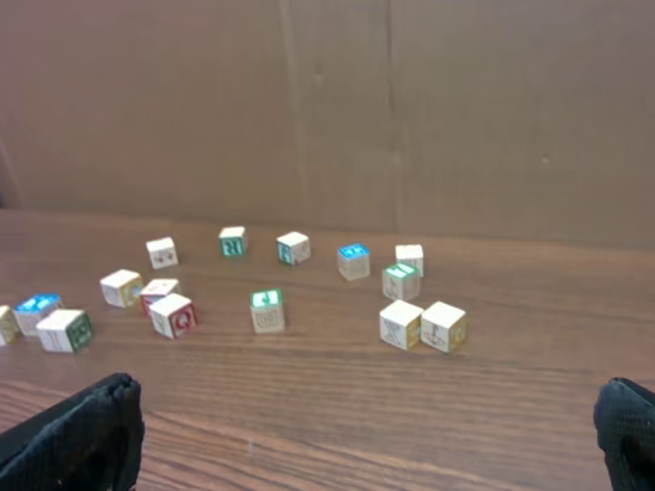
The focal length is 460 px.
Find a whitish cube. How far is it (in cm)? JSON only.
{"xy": [66, 328], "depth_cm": 42.3}
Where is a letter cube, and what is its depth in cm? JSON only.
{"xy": [33, 310], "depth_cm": 45.0}
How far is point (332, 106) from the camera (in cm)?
61.2
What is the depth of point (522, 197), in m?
0.584
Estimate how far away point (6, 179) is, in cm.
90.6
